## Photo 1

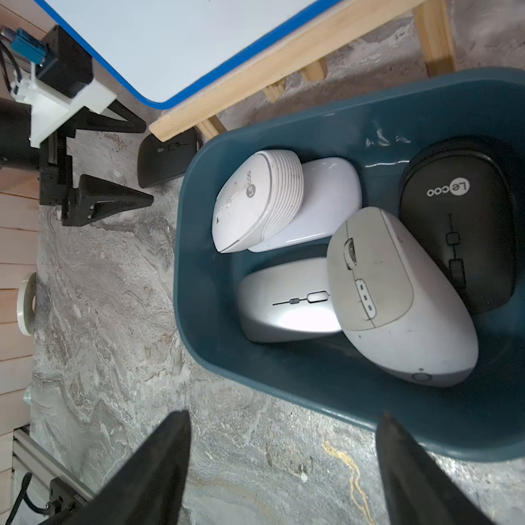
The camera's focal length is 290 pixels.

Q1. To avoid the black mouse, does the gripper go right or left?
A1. left

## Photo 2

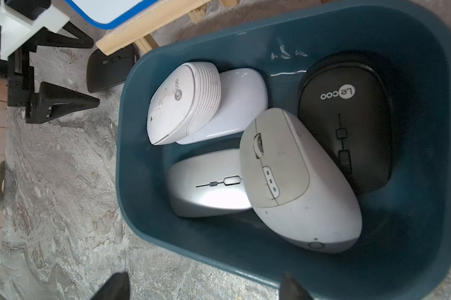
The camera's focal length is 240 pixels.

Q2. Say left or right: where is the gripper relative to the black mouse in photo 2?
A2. left

